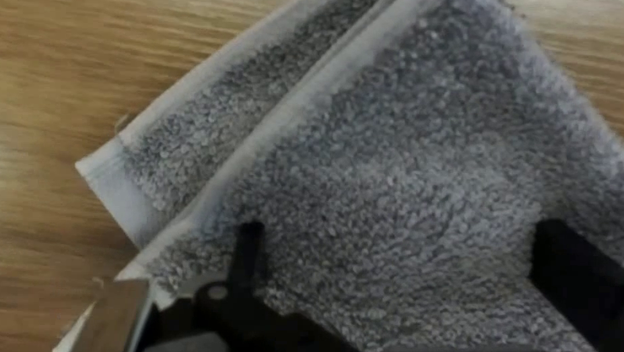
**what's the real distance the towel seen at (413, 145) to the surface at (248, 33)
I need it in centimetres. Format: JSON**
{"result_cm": 6.0}

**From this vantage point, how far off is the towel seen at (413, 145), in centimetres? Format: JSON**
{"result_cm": 15.1}

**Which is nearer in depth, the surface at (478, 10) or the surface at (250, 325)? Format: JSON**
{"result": "surface at (250, 325)"}

